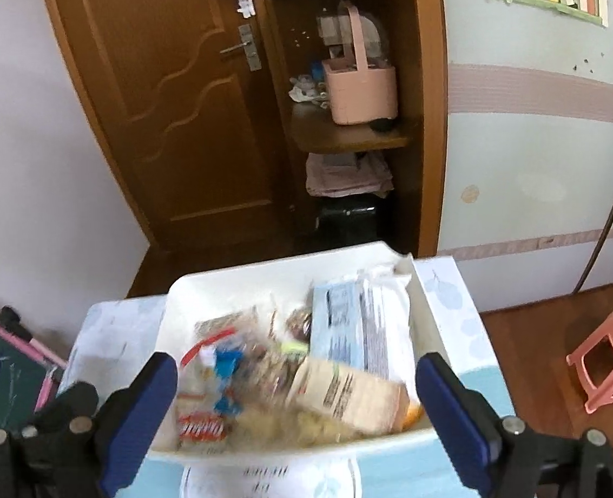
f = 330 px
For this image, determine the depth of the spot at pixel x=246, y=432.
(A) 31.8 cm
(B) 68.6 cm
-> (A)
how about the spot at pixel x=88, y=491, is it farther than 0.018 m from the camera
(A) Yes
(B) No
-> (A)
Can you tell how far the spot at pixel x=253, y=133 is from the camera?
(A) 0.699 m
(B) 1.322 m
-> (B)
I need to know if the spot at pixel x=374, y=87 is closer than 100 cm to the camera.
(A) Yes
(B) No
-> (A)
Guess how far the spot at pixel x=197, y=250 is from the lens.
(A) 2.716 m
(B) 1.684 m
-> (B)
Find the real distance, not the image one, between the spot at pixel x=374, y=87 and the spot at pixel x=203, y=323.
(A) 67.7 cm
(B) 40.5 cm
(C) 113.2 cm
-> (A)
